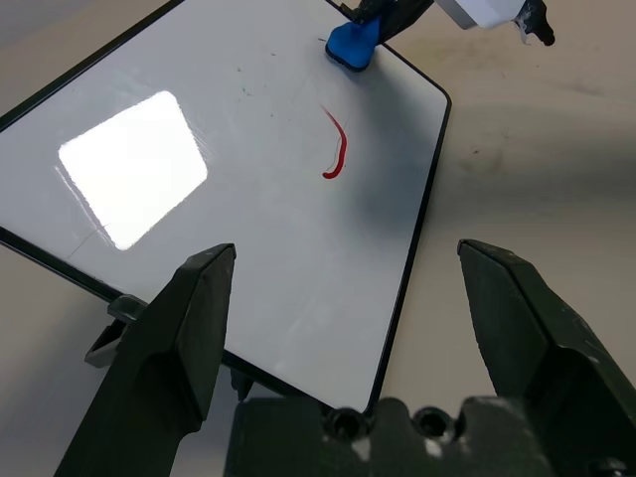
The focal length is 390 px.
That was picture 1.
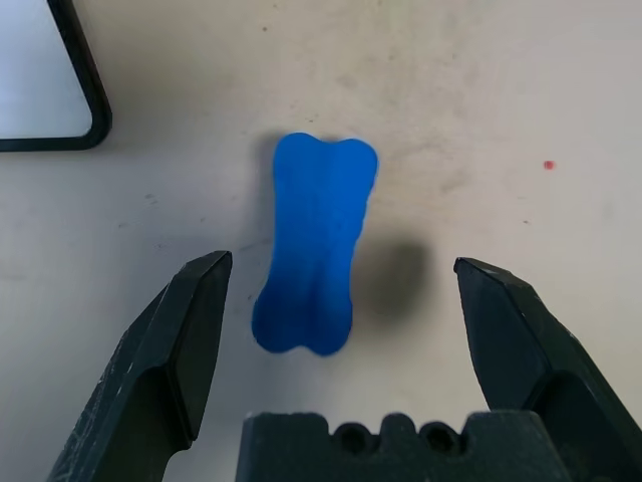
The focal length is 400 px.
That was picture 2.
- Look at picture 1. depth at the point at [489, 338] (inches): 4
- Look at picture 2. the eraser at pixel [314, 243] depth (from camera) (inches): 5
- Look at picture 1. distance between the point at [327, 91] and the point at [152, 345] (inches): 9
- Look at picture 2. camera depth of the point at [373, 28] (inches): 6
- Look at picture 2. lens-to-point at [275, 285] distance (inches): 5
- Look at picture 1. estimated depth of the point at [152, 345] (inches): 3
